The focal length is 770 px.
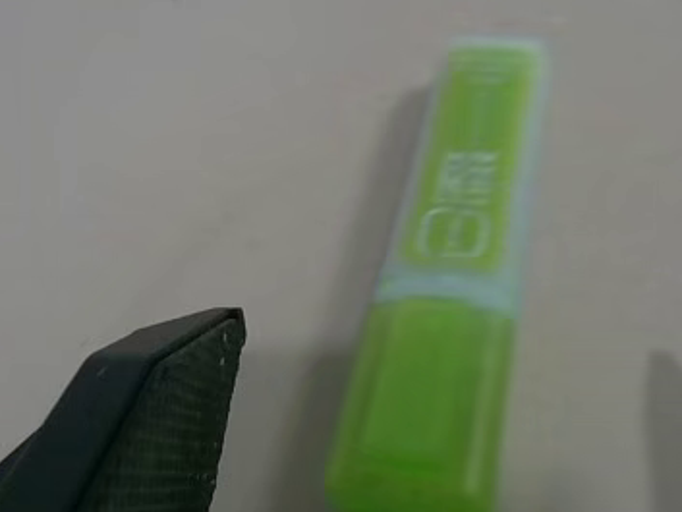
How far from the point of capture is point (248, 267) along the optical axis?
0.503ft

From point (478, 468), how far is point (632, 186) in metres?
0.08

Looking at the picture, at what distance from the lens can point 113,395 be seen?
73 mm

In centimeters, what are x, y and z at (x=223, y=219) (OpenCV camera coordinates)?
(-2.4, -0.7, 16.3)

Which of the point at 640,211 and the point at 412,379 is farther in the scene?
the point at 640,211

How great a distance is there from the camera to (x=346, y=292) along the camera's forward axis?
145 mm

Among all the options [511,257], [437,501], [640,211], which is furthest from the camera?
[640,211]

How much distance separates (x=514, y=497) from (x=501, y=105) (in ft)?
0.23

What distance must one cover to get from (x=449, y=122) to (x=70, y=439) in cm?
9.4

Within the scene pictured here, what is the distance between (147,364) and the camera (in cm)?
7.7

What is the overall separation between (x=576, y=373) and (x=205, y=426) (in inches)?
2.49

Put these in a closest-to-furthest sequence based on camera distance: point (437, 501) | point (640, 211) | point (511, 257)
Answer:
point (437, 501), point (511, 257), point (640, 211)

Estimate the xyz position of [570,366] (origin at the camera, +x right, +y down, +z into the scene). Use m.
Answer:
(0.038, 0.018, 0.124)

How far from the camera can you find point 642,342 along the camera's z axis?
0.12 m

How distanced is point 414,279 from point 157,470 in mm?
53

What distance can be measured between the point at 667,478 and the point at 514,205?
50mm

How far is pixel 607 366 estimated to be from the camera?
122 mm

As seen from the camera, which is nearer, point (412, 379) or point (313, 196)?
point (412, 379)

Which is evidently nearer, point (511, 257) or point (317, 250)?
point (511, 257)

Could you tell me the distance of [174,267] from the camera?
6.17 inches

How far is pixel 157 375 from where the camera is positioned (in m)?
0.08

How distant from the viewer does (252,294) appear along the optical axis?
0.489 ft

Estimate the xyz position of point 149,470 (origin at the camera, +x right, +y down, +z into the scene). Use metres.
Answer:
(-0.018, 0.020, 0.074)
